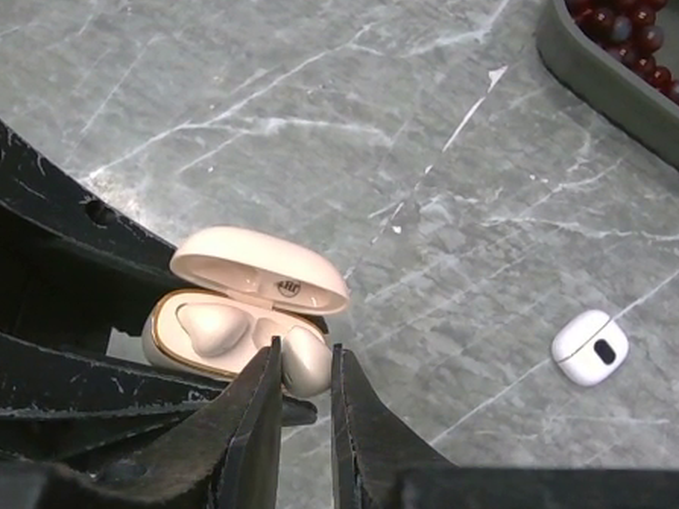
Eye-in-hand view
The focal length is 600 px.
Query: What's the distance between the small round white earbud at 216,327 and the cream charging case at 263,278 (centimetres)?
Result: They're about 2.0 centimetres apart.
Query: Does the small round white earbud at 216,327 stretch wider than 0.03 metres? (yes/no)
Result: No
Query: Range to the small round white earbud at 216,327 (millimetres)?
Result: Roughly 161 millimetres.
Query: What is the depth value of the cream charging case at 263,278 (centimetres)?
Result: About 17.1 centimetres from the camera.
